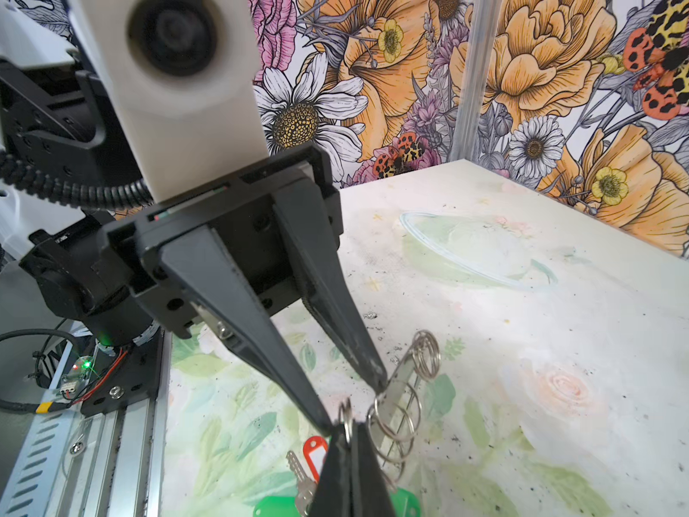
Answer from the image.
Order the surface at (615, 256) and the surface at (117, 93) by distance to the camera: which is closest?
In this photo, of the surface at (615, 256) and the surface at (117, 93), the one closer to the camera is the surface at (117, 93).
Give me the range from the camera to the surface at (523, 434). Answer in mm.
The camera depth at the surface at (523, 434) is 254 mm.
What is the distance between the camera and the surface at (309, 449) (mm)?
The distance between the lens and the surface at (309, 449) is 256 mm.
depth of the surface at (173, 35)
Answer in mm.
Seen from the camera, the surface at (173, 35) lies at a depth of 75 mm.
